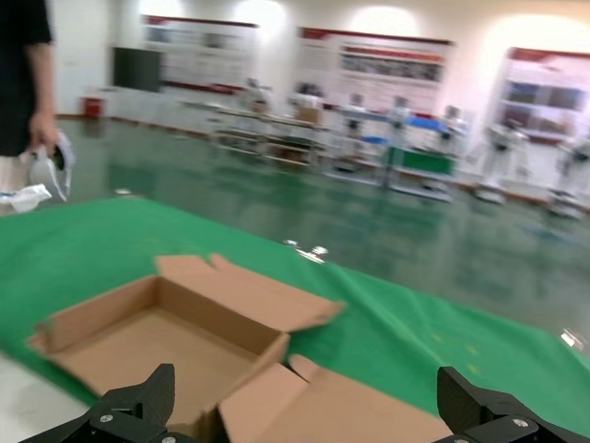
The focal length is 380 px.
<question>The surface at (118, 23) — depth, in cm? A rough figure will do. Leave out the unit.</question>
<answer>644</answer>
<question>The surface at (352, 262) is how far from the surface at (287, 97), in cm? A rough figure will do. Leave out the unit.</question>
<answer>421</answer>
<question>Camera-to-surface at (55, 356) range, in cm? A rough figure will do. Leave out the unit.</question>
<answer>46</answer>
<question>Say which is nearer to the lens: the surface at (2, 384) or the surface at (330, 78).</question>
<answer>surface at (2, 384)</answer>
